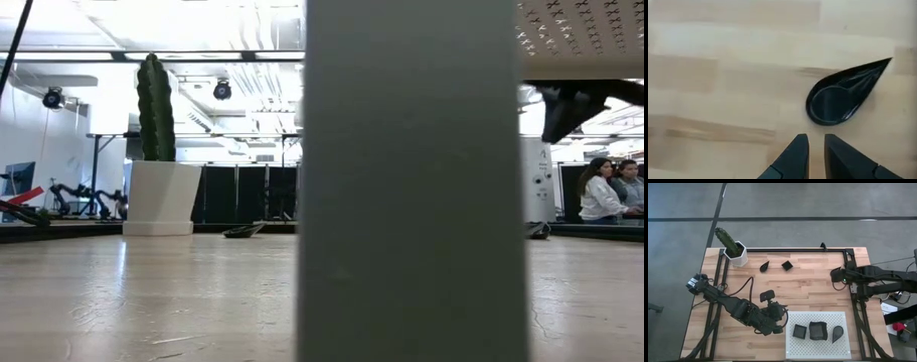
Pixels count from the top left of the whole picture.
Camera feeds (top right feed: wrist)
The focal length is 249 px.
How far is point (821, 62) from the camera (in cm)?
27.5
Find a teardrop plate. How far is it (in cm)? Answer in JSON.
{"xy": [845, 97], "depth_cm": 24.9}
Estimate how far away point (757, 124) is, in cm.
26.4
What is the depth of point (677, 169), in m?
0.26
